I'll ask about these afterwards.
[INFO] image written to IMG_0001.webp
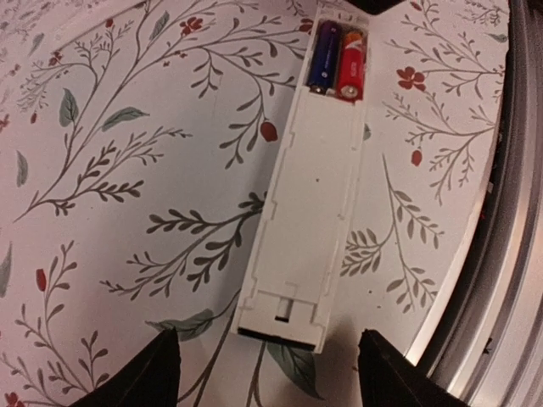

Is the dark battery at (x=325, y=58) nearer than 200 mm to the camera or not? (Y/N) Y.
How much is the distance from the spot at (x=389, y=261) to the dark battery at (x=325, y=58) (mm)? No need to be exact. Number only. 89
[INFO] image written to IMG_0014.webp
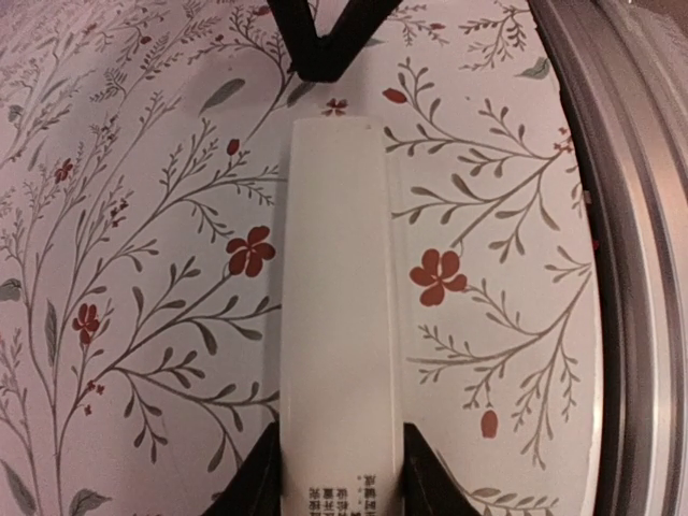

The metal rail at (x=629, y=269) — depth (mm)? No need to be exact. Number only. 110
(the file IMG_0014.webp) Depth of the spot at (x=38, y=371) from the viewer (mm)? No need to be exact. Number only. 111
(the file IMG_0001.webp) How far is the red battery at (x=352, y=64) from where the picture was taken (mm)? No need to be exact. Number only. 108
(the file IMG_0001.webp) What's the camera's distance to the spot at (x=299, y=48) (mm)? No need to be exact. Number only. 142
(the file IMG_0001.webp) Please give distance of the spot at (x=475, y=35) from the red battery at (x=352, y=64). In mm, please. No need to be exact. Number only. 140
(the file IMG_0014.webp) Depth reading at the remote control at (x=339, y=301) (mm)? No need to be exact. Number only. 89
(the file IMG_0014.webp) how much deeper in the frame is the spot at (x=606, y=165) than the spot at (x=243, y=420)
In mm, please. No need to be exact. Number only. 24
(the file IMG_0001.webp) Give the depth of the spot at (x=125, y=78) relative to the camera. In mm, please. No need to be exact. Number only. 139
